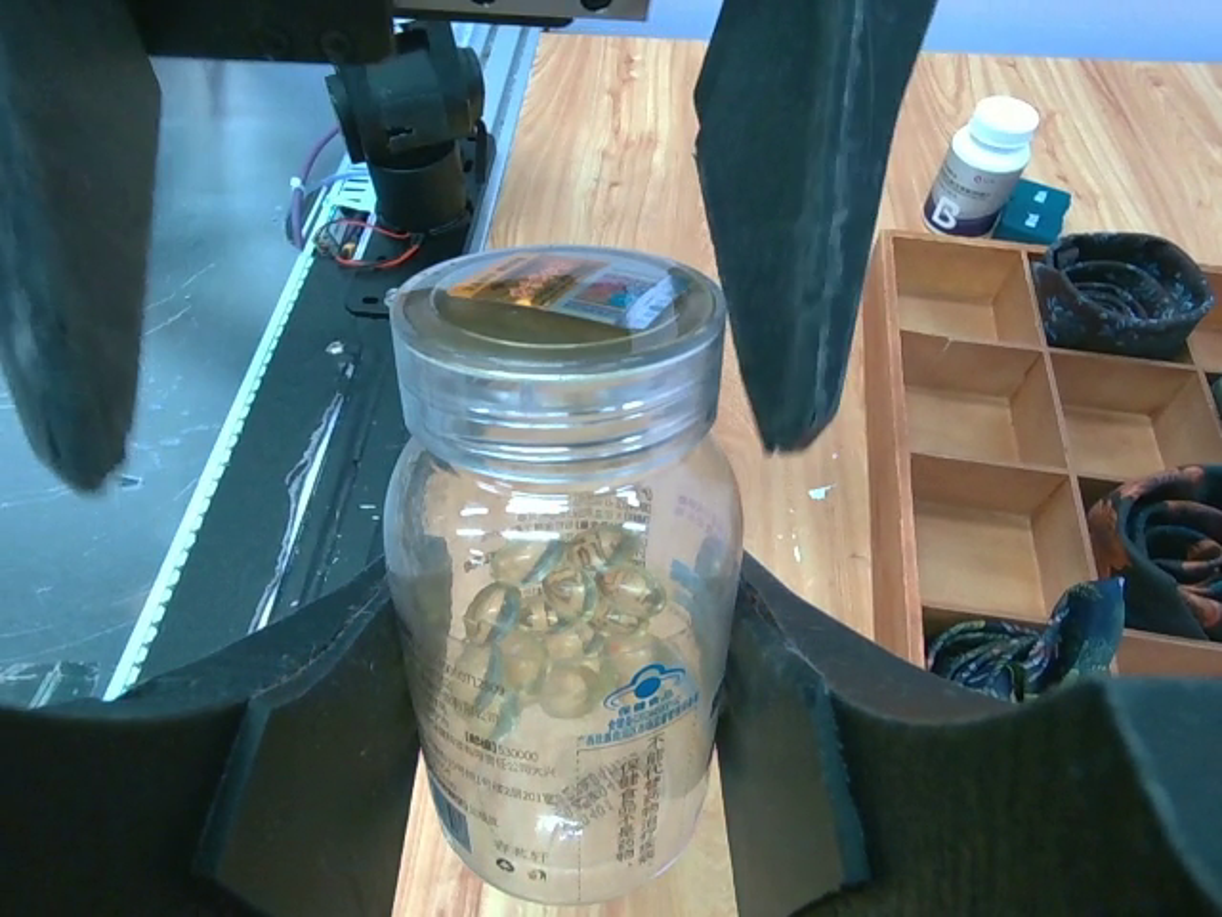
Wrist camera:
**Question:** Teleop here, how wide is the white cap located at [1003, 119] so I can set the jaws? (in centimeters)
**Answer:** Just about 4.0 centimeters.

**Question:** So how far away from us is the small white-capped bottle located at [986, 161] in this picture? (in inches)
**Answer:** About 19.1 inches from the camera.

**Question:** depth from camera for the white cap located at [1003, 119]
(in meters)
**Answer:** Roughly 0.472 meters from the viewpoint.

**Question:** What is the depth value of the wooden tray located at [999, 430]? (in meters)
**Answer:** Approximately 0.443 meters.

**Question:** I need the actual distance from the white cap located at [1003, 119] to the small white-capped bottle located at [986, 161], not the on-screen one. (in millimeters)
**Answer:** It's about 26 millimeters.

